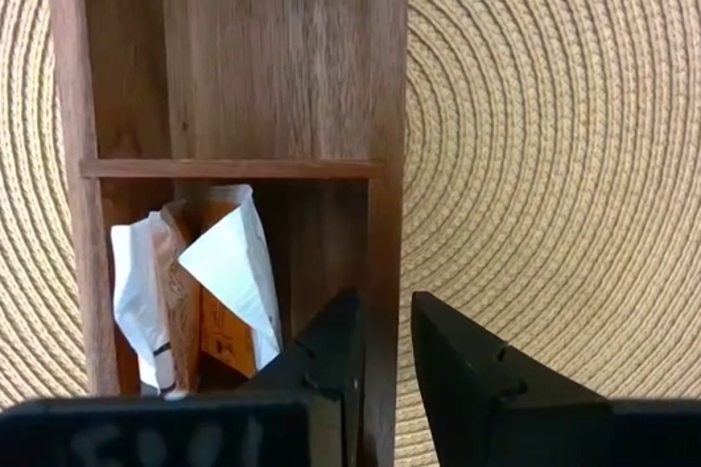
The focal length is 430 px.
Distance from the jaw tips to the wooden box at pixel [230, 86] along the approach axis? Measure in centimetres. Number only. Answer: 3.9
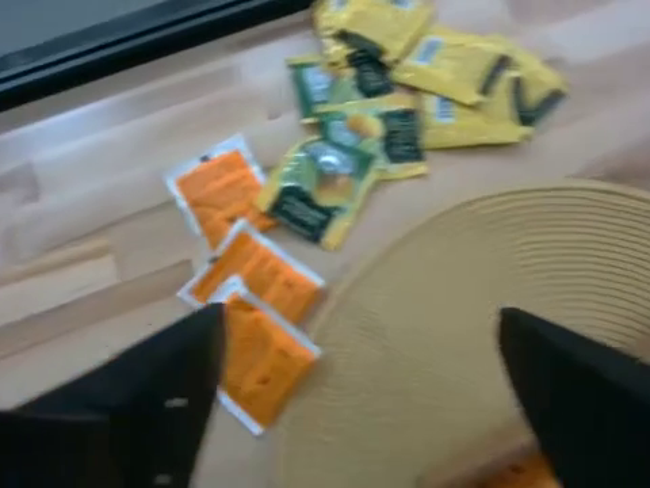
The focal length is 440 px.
Distance from the jaw tips to the orange mango-printed sachet at pixel [280, 279] along the approach axis? Measure in centimetres. Number only. Answer: 16.7
